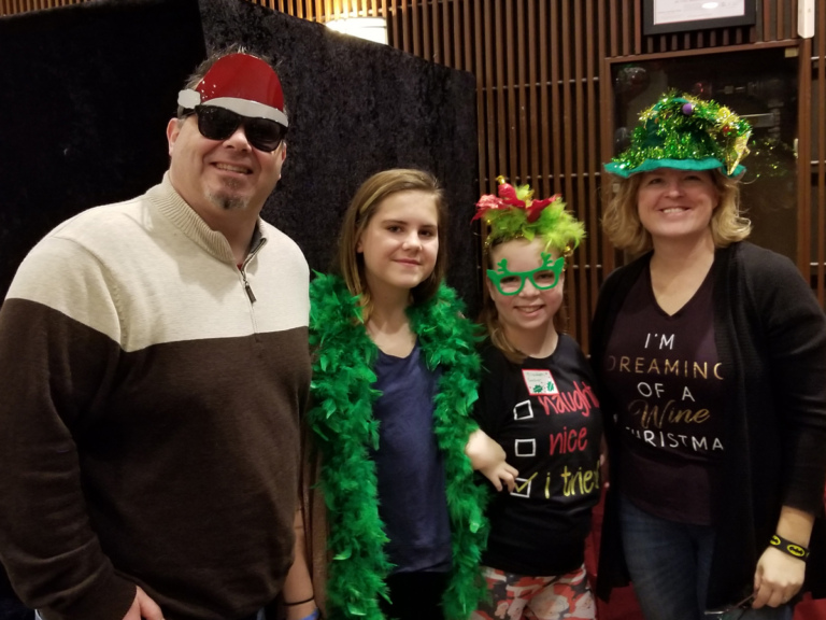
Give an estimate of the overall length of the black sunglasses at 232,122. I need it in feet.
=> It measures roughly 0.5 feet.
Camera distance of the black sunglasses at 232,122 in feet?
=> About 5.1 feet from the camera.
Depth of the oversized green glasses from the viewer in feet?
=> I'd say 6.5 feet.
